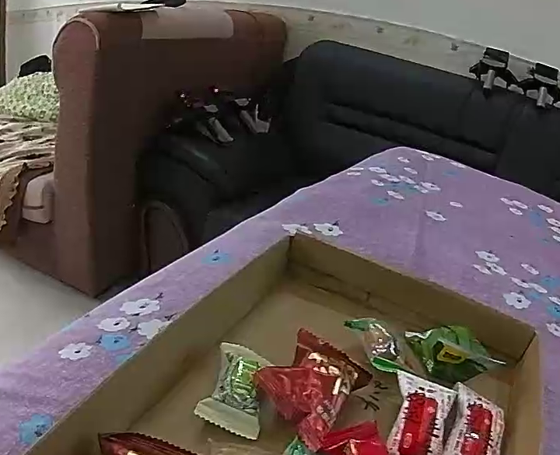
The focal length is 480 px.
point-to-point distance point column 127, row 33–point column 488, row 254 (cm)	108.7
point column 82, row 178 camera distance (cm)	129.1
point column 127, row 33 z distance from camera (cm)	117.3
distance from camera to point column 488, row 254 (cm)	48.5
